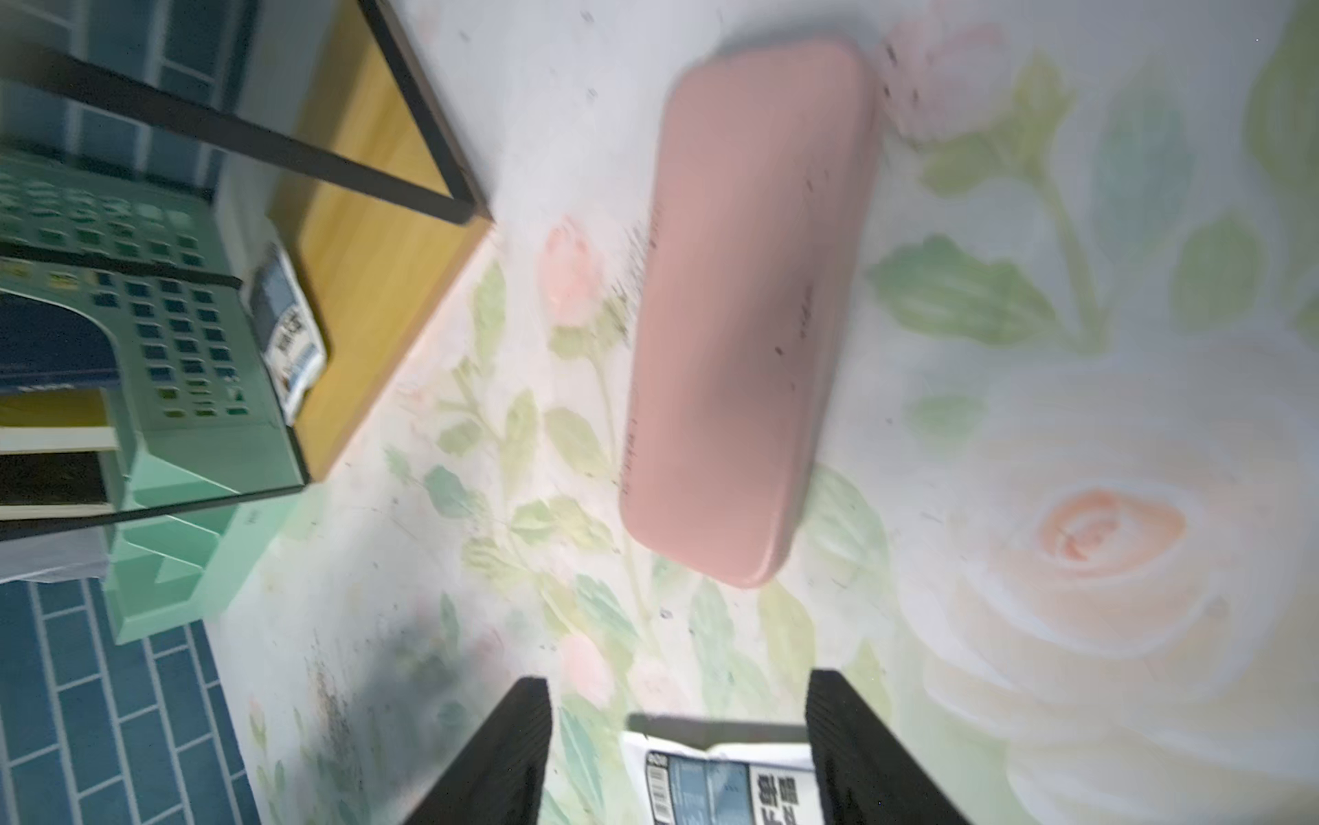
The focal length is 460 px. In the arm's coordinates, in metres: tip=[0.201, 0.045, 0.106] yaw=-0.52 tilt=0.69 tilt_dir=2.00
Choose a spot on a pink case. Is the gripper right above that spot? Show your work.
Pink case: pixel (742, 315)
Going straight down, the gripper lands at: (810, 551)
Gap right in the picture ≈ -0.013 m
Gap up in the picture ≈ 0.079 m
Picture right, in the arm's axes = (cos(yaw), sin(yaw)) = (cos(-0.52), sin(-0.52)) = (0.868, -0.497)
Picture up, in the arm's axes = (-sin(yaw), cos(yaw)) = (0.497, 0.868)
Move = gap right × picture right + gap up × picture up = -0.013 × (0.868, -0.497) + 0.079 × (0.497, 0.868) = (0.028, 0.075) m
New position = tip + move = (0.201, 0.045) + (0.028, 0.075) = (0.229, 0.120) m
Length of the move = √(0.028² + 0.075²) = 0.080 m
Lined up (within 0.02 m)? 0.080 ≥ 0.02, so no
